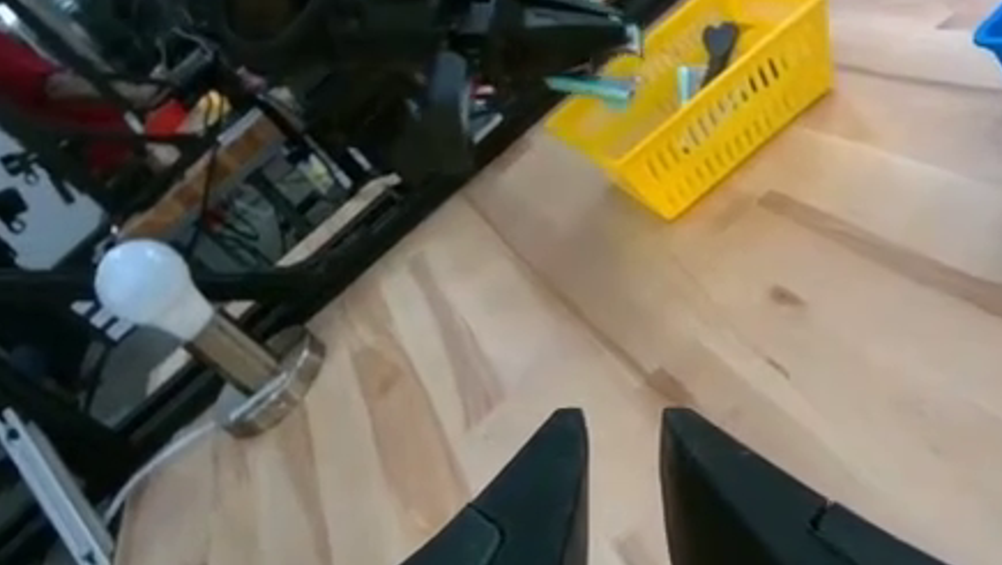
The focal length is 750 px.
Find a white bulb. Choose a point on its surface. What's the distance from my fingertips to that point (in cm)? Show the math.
Where the fingertips would meet: pixel (639, 447), depth: about 10.9 cm
White bulb: pixel (148, 294), depth: about 50.5 cm
Forward = object depth - fingertip depth = 50.5 - 10.9 = 39.6 cm
Right of the fingertips: about -29.3 cm
Down from the fingertips: about -3.6 cm
Total distance = sqrt(forward^2 + right^2 + down^2) = sqrt(39.6^2 + (-29.3)^2 + (-3.6)^2) = 49.4 cm
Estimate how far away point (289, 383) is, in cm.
54.8
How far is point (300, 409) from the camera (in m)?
0.54
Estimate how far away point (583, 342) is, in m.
0.40
